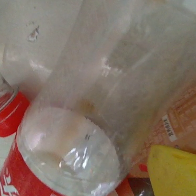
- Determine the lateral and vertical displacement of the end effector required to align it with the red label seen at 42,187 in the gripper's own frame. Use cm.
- 1.3 cm left, 1.1 cm down
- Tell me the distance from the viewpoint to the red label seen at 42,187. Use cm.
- 9.1 cm
